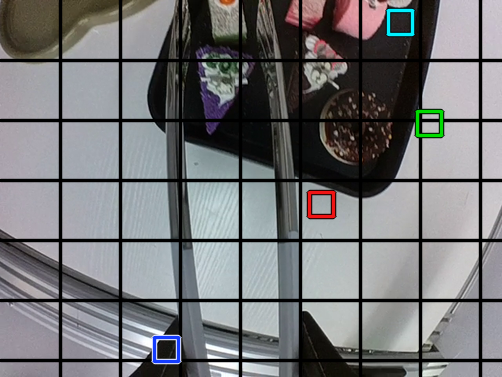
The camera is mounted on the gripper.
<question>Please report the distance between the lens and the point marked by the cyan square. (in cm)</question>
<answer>roughly 21.9 centimetres</answer>
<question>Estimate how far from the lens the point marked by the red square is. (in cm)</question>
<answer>roughly 26.3 centimetres</answer>
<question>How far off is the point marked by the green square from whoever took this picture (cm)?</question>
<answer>roughly 24.5 centimetres</answer>
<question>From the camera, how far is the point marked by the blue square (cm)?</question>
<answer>roughly 7.0 centimetres</answer>
